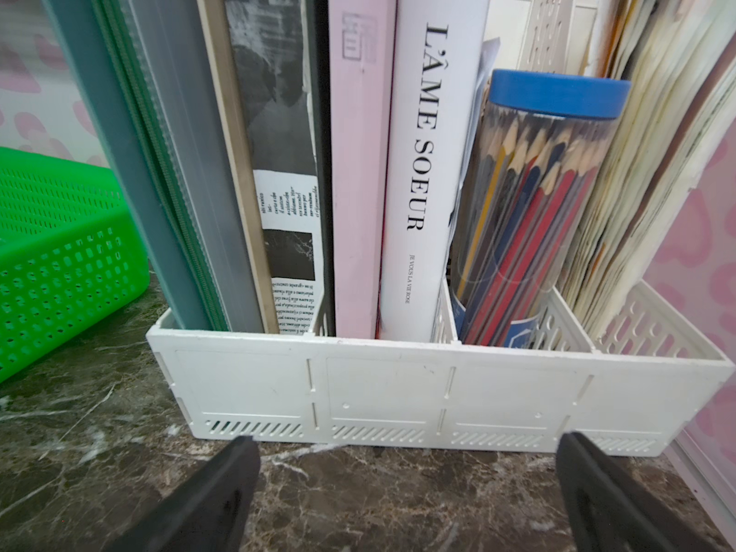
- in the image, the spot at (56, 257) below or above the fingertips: above
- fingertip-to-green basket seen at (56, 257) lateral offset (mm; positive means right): -252
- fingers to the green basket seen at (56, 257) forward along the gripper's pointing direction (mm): 139
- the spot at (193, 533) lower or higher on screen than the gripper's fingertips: lower
